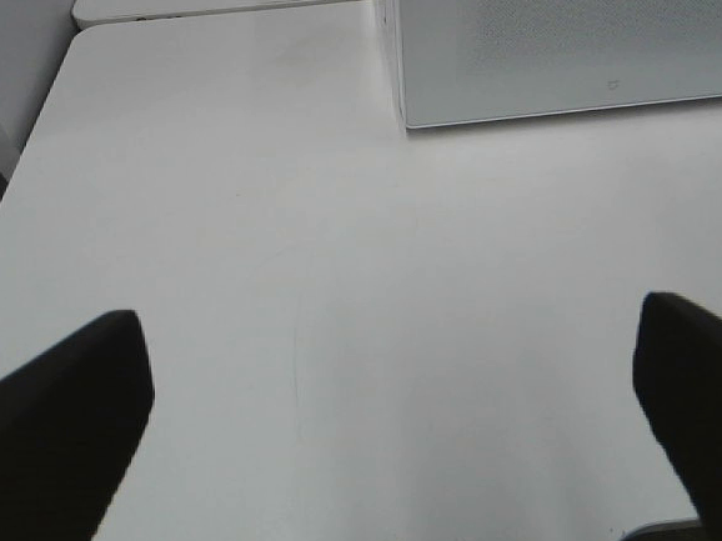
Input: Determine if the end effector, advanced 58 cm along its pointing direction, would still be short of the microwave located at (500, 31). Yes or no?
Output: No.
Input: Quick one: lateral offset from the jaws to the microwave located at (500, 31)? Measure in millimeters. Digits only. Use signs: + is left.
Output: -85
